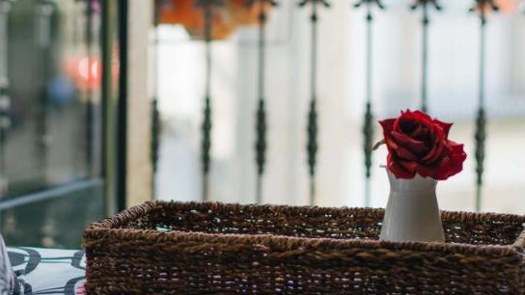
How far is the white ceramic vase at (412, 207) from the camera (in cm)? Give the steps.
Edges: (417, 175), (416, 242)
Real size ≈ 9.0 cm
Size in pixels = √((417 - 416)² + (242 - 175)²) = 67 px
Focal length ≈ 1170 px
Distance from the camera = focal length · real size / size in pixels = 1170 · 9.0 / 67 = 157.2 cm
